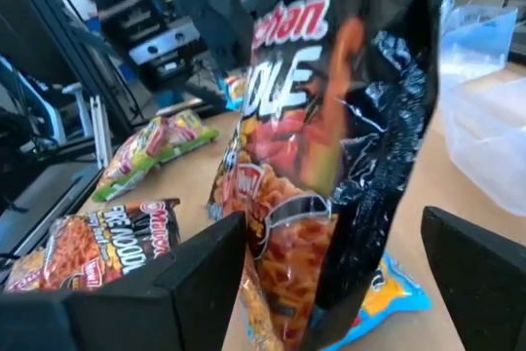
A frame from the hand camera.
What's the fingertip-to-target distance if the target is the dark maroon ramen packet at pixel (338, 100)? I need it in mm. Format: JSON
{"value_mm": 44}
